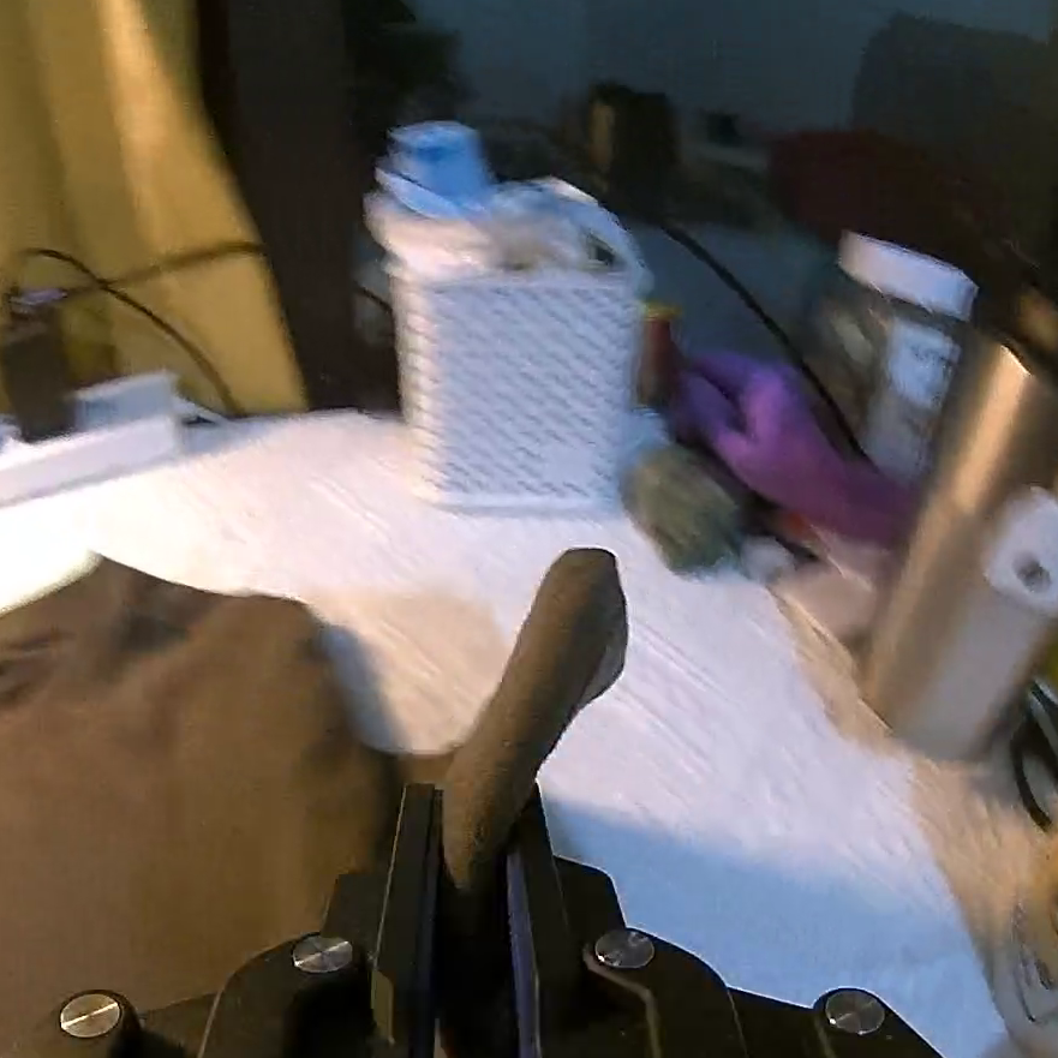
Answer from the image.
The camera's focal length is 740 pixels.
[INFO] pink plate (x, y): Not found
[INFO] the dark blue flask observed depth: Dark blue flask not found
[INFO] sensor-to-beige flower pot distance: Not found
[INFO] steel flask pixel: (958, 584)
